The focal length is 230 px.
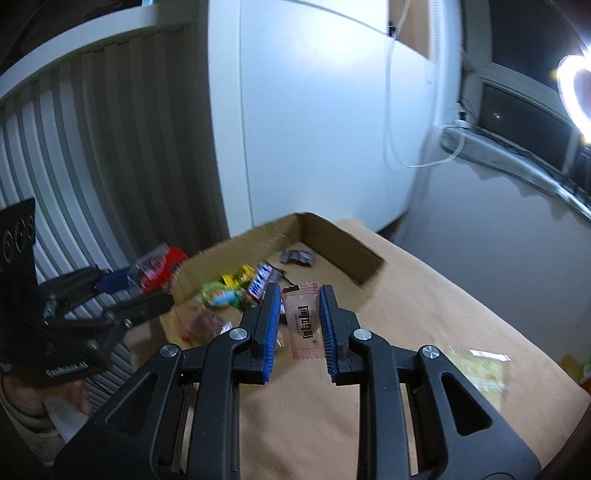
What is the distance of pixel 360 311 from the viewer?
0.928 ft

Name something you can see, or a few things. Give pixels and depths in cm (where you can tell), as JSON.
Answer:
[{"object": "ribbed radiator", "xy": [74, 185]}, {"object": "small pink wrapped snack", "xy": [305, 321], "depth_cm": 12.0}, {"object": "box", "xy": [332, 236], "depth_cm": 33.7}, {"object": "small black packet", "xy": [297, 257], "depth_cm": 34.6}, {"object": "blue chocolate bar", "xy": [260, 283]}]

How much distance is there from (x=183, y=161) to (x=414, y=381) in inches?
15.49

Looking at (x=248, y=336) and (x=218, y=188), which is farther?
(x=218, y=188)

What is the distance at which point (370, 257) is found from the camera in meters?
0.289

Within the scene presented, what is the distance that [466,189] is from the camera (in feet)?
1.817

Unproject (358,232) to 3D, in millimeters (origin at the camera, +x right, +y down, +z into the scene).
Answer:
(116, -3, 421)

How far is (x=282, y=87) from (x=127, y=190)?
0.282 meters

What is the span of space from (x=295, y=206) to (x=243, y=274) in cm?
14.1

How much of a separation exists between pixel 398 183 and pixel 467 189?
240mm

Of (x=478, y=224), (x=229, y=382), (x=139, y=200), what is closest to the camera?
(x=229, y=382)

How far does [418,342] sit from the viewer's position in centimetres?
23.7

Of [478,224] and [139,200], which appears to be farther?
[478,224]

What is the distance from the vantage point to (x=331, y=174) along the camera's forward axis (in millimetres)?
394

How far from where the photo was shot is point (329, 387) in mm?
201

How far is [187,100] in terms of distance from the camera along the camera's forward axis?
276 mm

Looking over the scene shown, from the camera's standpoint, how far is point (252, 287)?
11.45 inches

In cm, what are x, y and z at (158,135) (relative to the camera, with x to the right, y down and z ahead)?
(-21.3, -15.2, 28.2)
